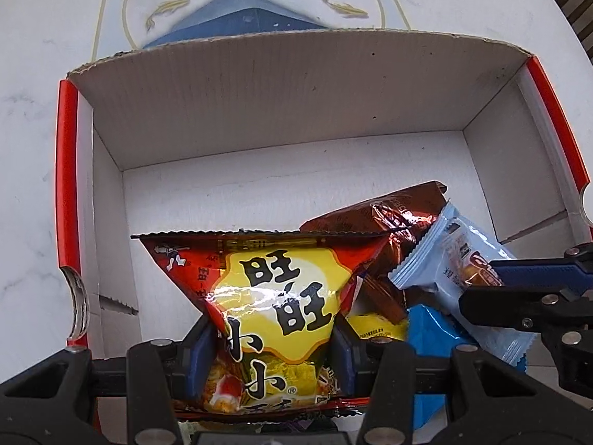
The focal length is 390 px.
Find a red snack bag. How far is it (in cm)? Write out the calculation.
Location: (270, 291)
Edges: (262, 232), (264, 410)
Size in the image = sqrt((264 - 262)**2 + (410 - 232)**2) = 178 px
Real size ~ 6.4 cm
Depth = focal length * real size / size in the image = 390 * 6.4 / 178 = 14.0 cm
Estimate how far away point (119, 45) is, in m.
0.29
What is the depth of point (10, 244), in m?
0.24
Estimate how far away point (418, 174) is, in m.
0.28
